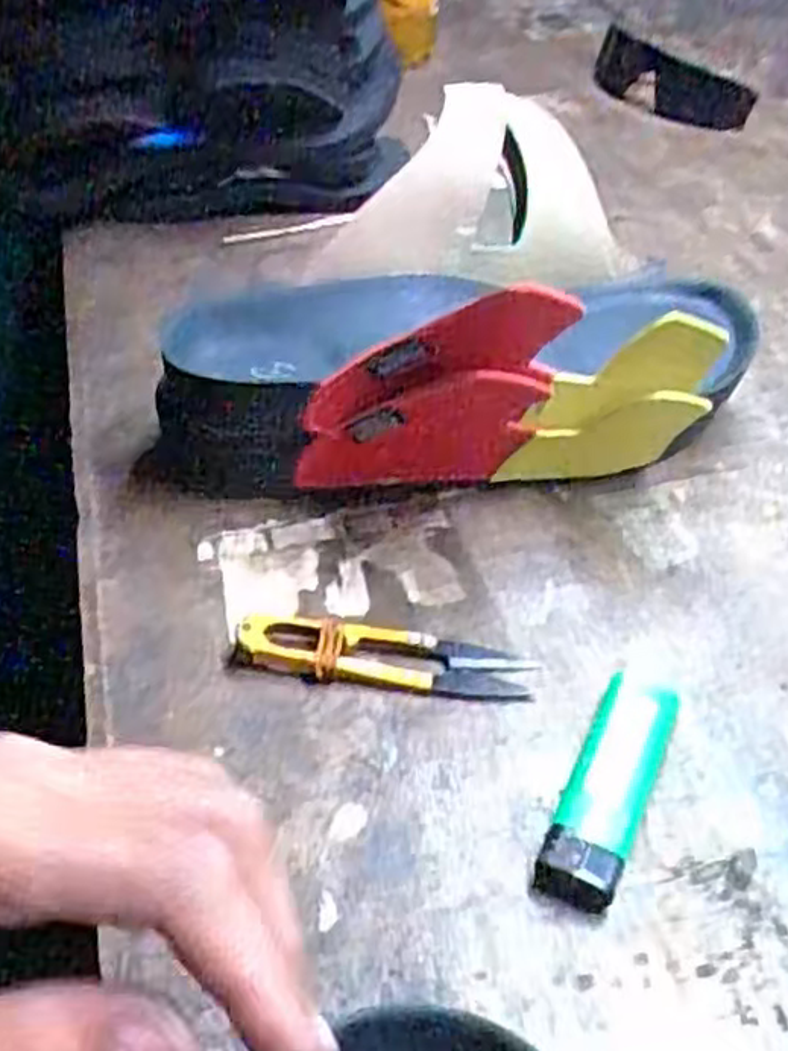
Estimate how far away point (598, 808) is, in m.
0.305
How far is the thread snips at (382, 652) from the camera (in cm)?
35.2
